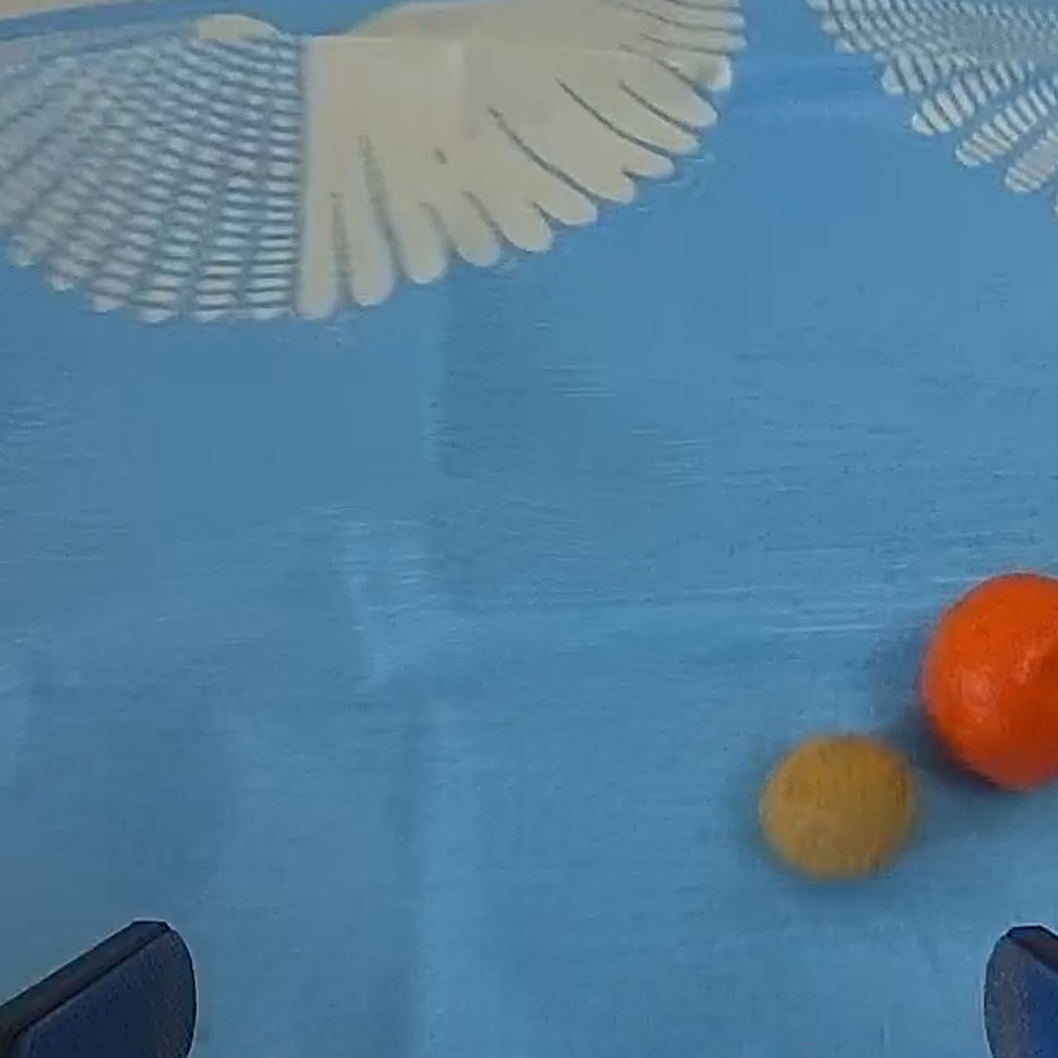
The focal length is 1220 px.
Between the blue fan-patterned cloth and the small yellow fruit at (837, 807), the nearer to the camera turns out to be the small yellow fruit.
The width of the small yellow fruit at (837, 807) is 2.7cm.
